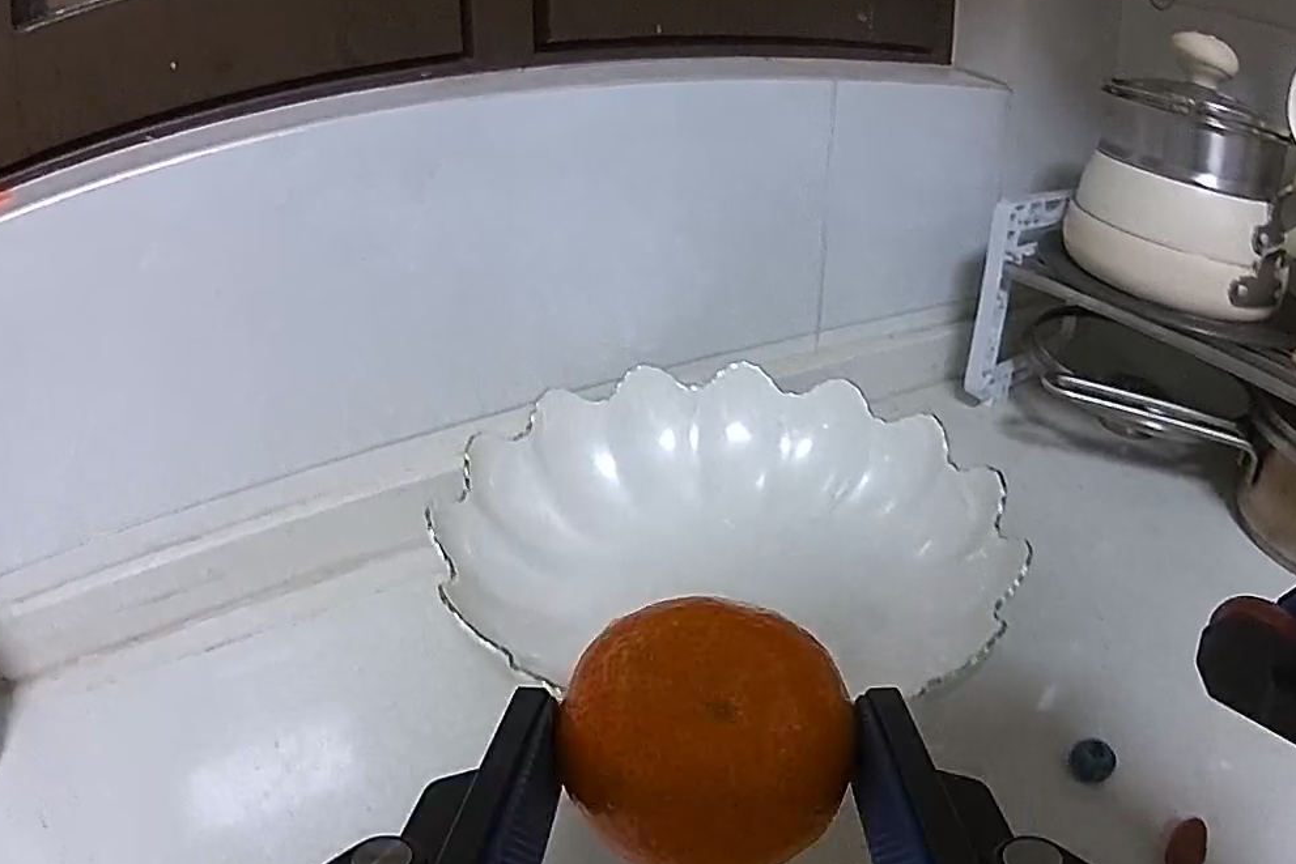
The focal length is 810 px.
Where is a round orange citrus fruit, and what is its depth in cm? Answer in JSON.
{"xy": [709, 740], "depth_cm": 10.3}
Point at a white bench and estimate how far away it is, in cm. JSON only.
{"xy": [192, 792], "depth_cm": 30.3}
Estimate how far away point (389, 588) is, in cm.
42.9
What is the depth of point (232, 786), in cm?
31.0
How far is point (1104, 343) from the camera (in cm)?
64.0
